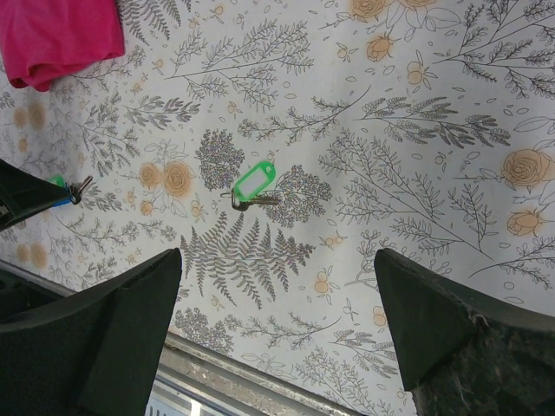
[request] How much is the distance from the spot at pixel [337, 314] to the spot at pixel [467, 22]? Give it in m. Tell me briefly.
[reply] It's about 0.256 m.
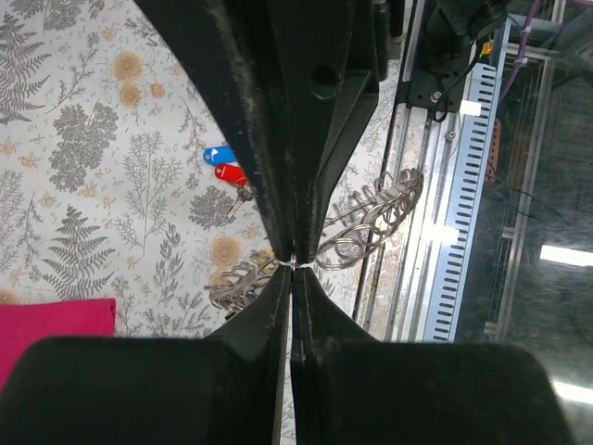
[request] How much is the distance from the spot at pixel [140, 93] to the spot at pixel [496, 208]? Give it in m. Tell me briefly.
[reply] It's about 0.515 m.
